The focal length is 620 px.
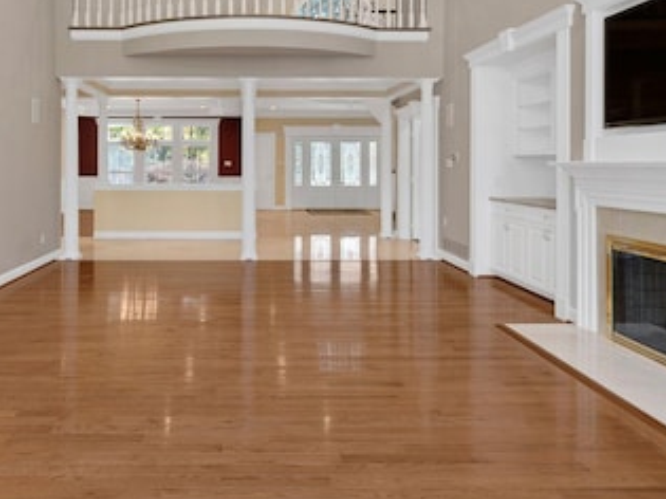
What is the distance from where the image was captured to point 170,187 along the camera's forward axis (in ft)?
31.3

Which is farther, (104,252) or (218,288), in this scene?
(104,252)

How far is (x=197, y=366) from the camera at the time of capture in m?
3.57

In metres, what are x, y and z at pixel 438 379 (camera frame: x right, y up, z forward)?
(0.54, -0.67, 3.54)

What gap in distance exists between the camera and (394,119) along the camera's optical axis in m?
10.3

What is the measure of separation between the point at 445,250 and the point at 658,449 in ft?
16.1

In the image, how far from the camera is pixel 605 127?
13.9 ft

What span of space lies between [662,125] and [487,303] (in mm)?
2180

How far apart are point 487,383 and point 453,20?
4963mm

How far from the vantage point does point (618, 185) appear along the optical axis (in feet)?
13.2

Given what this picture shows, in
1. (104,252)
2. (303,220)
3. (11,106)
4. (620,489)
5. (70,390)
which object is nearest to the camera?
(620,489)

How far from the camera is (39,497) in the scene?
2136 mm

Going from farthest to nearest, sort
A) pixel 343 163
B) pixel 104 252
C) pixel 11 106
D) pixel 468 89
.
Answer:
pixel 343 163 → pixel 104 252 → pixel 468 89 → pixel 11 106

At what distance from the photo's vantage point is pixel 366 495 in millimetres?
2301

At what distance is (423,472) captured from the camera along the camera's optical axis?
2499 mm

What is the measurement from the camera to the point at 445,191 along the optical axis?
24.8 ft

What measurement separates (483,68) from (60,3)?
4895 mm

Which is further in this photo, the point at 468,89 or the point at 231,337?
the point at 468,89

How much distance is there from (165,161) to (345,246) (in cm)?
728

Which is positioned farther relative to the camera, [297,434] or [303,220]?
[303,220]

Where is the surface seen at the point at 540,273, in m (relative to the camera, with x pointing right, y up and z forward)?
(1.71, -0.17, 5.59)

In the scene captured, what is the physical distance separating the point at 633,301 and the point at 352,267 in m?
3.51

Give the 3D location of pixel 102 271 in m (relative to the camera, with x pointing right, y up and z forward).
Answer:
(-2.53, -0.24, 6.59)
